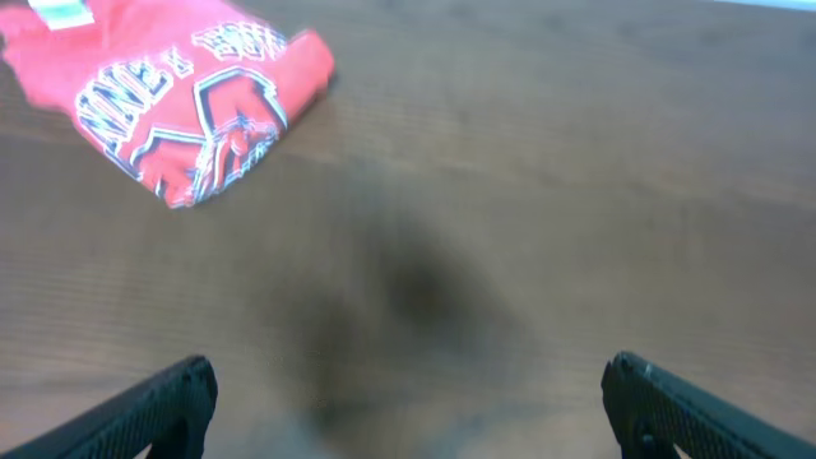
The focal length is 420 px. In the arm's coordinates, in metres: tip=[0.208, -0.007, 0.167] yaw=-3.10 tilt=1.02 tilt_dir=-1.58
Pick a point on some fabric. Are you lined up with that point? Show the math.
Fabric: pixel (182, 84)
Where the gripper would land, going straight down: (380, 445)
Offset right in the picture ≈ -0.166 m
Offset up in the picture ≈ 0.240 m
Picture right, in the arm's axes = (cos(yaw), sin(yaw)) = (cos(-3.10), sin(-3.10)) = (-0.999, -0.042)
Picture up, in the arm's axes = (-sin(yaw), cos(yaw)) = (0.042, -0.999)
Move = offset right × picture right + offset up × picture up = -0.166 × (-0.999, -0.042) + 0.240 × (0.042, -0.999) = (0.176, -0.233) m
New position = tip + move = (0.208, -0.007) + (0.176, -0.233) = (0.384, -0.240) m
Distance to move = √(0.176² + (-0.233)²) = 0.292 m
Lined up (within 0.02 m)? 0.292 ≥ 0.02, so no
